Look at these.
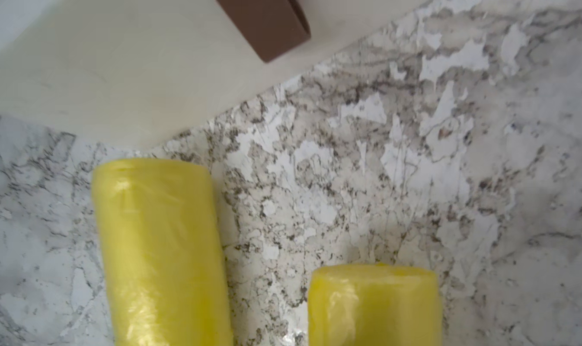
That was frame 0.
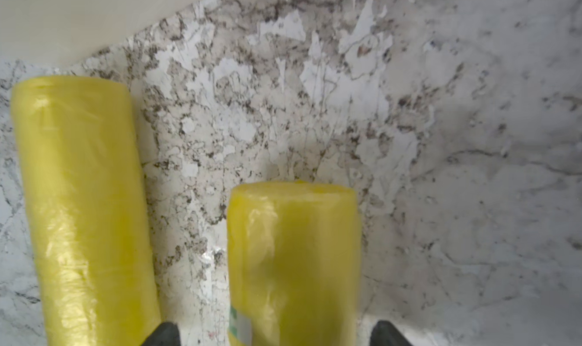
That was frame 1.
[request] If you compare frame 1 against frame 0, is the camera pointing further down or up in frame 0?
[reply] up
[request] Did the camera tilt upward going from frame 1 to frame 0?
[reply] yes
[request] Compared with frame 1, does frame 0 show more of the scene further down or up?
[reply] up
